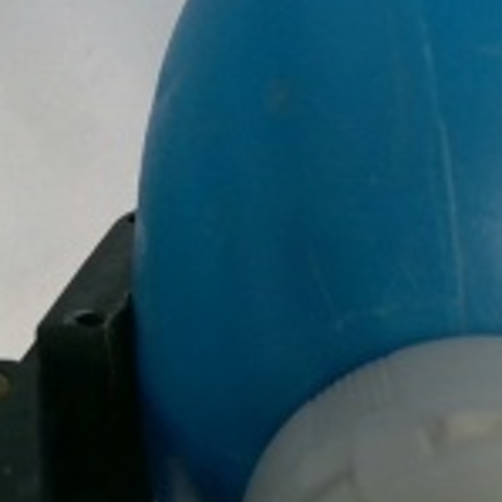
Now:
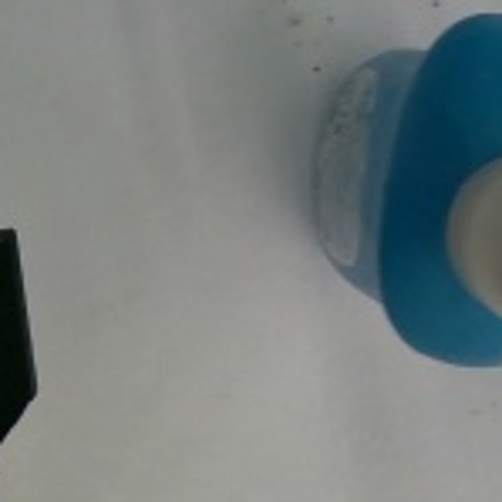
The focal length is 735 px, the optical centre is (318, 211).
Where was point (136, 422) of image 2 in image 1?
hidden
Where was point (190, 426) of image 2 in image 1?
hidden
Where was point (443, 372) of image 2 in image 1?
hidden
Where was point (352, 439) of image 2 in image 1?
hidden
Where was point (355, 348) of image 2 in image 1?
hidden
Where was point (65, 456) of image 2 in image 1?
hidden
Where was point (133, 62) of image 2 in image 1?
out of view
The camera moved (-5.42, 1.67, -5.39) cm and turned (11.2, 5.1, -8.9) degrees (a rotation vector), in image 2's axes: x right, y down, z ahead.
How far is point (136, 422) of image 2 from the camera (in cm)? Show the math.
Same point in image 1: hidden, so can't triangulate
Depth by eye: about 32.3 cm
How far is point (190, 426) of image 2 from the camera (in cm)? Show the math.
Same point in image 1: hidden, so can't triangulate
Depth by eye: about 32.5 cm
